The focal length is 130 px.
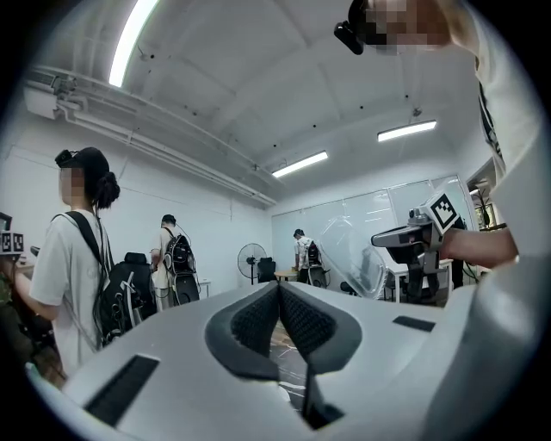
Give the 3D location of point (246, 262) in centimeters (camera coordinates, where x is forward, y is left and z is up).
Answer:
(278.5, 64.3, -94.9)

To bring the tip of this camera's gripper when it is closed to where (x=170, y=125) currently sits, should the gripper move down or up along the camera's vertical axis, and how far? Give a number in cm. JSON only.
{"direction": "up", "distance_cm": 174.2}

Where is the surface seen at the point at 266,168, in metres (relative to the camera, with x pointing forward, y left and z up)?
(3.595, 0.261, 1.486)

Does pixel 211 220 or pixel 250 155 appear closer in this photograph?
pixel 211 220

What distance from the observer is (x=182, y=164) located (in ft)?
6.12

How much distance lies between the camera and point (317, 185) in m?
3.40

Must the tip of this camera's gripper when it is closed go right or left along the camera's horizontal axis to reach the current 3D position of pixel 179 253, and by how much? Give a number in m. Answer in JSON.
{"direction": "left", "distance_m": 1.072}

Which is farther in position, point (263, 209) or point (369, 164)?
point (263, 209)

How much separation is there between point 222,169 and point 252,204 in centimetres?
134.3

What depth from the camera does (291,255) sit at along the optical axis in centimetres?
345.7

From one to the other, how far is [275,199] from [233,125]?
2399mm

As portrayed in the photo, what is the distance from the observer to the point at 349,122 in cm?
202.6

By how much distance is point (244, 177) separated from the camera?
11.211 feet

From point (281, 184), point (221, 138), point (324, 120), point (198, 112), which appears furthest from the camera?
point (281, 184)

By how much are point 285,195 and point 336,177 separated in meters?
1.55

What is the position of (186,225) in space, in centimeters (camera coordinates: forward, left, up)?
(218.4, 168.7, -10.3)

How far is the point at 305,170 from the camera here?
365.6 cm

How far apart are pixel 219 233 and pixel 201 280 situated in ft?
3.68

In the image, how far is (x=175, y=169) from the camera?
2.12 metres

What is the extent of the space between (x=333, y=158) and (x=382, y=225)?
213.5cm

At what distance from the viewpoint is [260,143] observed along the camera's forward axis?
9.543 ft

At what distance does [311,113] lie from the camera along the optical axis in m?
2.13

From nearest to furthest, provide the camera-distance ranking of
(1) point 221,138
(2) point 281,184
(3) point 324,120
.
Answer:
(3) point 324,120 < (1) point 221,138 < (2) point 281,184

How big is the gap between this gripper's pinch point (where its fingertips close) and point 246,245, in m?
2.83

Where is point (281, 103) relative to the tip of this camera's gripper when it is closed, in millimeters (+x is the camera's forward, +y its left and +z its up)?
(1853, -113, 2237)

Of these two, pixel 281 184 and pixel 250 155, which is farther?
pixel 281 184

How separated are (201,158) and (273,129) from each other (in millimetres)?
1725
